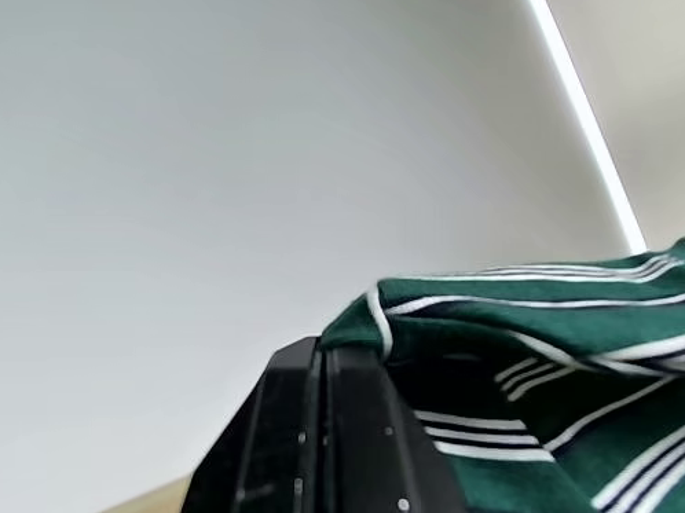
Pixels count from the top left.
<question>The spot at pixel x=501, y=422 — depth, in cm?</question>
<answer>Roughly 8.8 centimetres.</answer>
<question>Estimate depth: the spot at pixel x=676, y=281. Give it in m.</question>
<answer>Approximately 0.117 metres.</answer>
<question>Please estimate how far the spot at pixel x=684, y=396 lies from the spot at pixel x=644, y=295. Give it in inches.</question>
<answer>I'd say 1.0 inches.</answer>
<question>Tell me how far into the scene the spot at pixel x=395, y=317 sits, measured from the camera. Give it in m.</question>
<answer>I'd estimate 0.088 metres.</answer>
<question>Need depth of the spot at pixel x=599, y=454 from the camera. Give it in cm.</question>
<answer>Roughly 9.3 centimetres.</answer>
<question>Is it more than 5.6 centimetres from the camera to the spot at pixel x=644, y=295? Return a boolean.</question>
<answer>true</answer>
